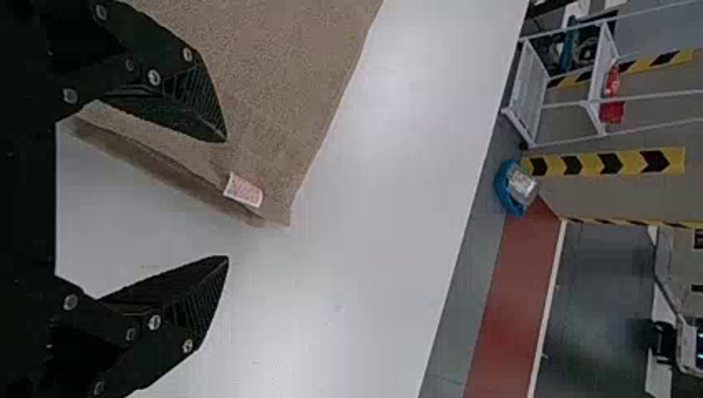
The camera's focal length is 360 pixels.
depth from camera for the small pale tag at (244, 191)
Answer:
About 0.245 m from the camera.
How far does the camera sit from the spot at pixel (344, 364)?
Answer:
Maybe 0.334 m.
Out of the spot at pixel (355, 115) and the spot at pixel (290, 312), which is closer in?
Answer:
The spot at pixel (290, 312), by the look of it.
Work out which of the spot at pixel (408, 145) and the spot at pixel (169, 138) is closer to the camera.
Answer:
The spot at pixel (169, 138) is the nearer one.
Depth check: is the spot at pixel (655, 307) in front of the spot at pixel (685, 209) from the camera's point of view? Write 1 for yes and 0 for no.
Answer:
0
